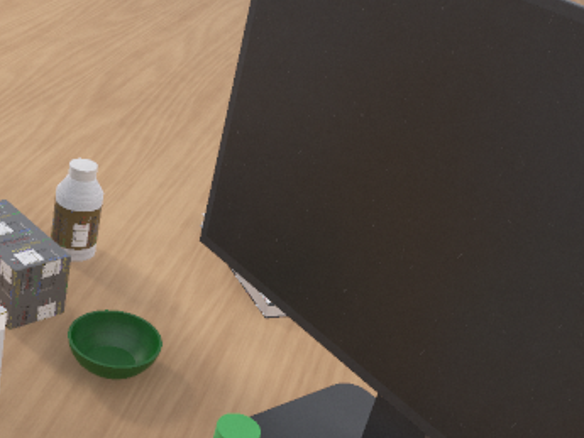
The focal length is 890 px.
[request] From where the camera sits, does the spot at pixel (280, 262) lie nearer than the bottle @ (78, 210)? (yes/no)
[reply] Yes.
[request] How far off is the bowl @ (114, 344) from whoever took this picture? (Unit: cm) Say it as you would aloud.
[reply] Eighty-five centimetres.
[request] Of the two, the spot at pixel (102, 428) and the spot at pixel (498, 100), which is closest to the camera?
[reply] The spot at pixel (498, 100).
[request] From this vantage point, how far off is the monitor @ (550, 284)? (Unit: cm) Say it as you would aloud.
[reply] Sixty-one centimetres.
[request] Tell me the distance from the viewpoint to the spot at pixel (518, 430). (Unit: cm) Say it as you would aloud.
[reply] Sixty-five centimetres.
